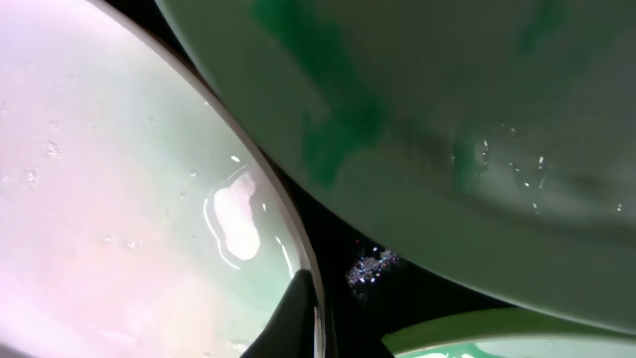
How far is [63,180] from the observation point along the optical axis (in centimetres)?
11.3

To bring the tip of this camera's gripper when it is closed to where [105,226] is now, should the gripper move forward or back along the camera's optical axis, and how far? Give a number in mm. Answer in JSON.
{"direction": "forward", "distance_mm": 23}

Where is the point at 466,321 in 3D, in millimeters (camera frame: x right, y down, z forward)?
(45, 43, 96)

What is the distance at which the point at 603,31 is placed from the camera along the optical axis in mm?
63

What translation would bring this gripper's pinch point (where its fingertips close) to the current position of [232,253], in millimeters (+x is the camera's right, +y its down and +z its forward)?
(-29, -9, 18)

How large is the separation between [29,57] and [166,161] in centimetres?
5.0

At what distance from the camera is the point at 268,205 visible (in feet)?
0.330

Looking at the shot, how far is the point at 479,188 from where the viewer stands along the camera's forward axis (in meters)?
0.081

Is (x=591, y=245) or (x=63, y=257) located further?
(x=63, y=257)

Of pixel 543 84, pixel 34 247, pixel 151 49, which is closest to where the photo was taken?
pixel 543 84

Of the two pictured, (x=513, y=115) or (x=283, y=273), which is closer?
(x=513, y=115)

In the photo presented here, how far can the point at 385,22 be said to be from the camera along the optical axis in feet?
0.234

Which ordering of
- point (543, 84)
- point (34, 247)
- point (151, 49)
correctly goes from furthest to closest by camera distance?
point (34, 247), point (151, 49), point (543, 84)

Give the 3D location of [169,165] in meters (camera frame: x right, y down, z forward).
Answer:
(-0.047, -0.004, 0.105)

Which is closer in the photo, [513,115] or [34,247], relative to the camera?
[513,115]

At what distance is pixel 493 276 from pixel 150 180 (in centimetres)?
10.6

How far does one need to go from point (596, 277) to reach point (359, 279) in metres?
0.059

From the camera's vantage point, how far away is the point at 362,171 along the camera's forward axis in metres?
0.084

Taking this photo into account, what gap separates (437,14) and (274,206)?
6.6 centimetres

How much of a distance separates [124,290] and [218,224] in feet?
0.186

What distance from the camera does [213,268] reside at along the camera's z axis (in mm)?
117

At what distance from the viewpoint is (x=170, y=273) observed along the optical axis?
12.2cm

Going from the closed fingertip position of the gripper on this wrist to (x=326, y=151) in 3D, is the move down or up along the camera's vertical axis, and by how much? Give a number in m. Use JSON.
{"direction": "up", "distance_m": 0.042}

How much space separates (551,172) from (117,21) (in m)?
0.118

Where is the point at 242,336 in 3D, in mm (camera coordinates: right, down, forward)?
(-28, 62, 125)

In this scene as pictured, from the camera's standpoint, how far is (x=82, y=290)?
13.3 cm

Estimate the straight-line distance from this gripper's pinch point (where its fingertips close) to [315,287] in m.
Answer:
0.007
